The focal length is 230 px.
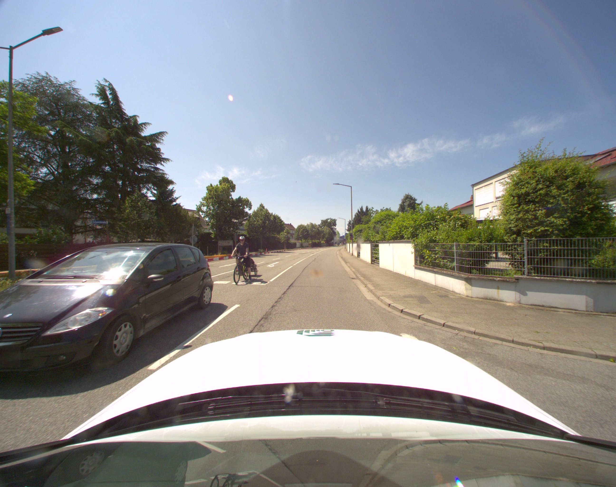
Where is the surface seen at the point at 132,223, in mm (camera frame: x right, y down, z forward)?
(-16078, -1626, 20636)

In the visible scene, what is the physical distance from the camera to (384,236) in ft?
43.1

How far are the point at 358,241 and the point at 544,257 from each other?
19.4m

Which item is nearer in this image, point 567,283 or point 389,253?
point 567,283

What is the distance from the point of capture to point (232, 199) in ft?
115

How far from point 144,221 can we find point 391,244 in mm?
21380

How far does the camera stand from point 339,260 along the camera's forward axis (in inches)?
875

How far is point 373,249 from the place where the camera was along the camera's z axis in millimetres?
16267

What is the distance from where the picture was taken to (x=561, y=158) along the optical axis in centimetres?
527

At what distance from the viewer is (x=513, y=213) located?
5.64m

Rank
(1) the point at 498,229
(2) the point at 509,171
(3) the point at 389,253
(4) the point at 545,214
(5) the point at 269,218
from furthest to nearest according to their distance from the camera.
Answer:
(5) the point at 269,218 → (3) the point at 389,253 → (1) the point at 498,229 → (2) the point at 509,171 → (4) the point at 545,214

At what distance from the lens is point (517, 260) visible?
21.4 ft

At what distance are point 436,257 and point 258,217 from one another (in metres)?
38.4

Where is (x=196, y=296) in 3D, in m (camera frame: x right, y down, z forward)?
(-2.57, 1.19, 5.13)

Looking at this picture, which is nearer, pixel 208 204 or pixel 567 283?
pixel 567 283

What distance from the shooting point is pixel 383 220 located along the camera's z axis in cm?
1557

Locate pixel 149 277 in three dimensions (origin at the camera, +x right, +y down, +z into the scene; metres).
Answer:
(-2.56, 0.55, 3.63)

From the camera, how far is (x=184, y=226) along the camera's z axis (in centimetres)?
2925

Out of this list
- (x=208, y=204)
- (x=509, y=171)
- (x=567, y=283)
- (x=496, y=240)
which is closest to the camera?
(x=567, y=283)

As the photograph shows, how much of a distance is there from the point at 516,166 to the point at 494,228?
65.4 inches

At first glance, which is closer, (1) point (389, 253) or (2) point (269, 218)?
(1) point (389, 253)

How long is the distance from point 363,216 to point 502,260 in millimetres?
71973

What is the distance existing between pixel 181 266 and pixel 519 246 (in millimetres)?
7813
